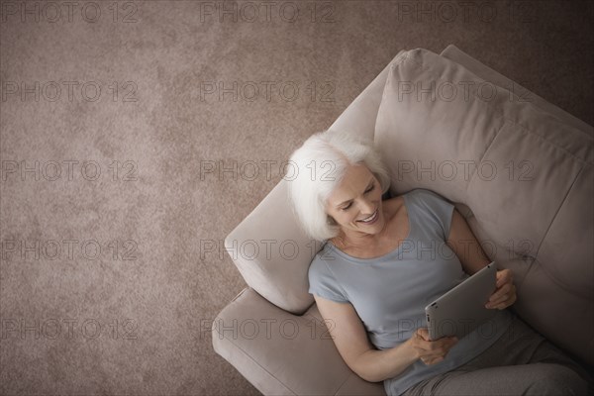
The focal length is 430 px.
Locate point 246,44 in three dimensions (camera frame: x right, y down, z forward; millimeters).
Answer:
(-280, -845, 2379)

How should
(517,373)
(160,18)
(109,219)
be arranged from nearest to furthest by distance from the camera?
(517,373) < (109,219) < (160,18)

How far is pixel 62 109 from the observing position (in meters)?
2.36

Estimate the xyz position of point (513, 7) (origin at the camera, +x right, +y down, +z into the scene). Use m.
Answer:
(1.13, -1.00, 2.26)

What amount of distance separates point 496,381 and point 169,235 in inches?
58.6

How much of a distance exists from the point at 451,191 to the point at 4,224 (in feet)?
6.85

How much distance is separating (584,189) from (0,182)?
253cm

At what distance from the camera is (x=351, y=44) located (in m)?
2.30

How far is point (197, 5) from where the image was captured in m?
2.48

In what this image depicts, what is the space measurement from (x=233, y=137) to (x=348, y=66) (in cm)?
71

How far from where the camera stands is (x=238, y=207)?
2.08 meters

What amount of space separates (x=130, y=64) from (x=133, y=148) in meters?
0.52

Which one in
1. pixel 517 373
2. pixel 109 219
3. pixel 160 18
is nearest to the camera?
pixel 517 373

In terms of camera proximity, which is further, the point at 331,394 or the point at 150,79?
the point at 150,79

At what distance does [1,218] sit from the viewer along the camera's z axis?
215 centimetres

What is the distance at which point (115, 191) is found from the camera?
2.16 m

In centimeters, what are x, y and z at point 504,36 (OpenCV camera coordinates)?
(106, -83, 222)

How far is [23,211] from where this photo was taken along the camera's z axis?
216 cm

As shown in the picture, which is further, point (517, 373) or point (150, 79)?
point (150, 79)

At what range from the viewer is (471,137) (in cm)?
119

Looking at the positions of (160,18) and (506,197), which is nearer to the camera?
(506,197)

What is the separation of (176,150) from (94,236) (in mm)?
570

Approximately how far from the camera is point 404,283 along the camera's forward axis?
1.29 metres
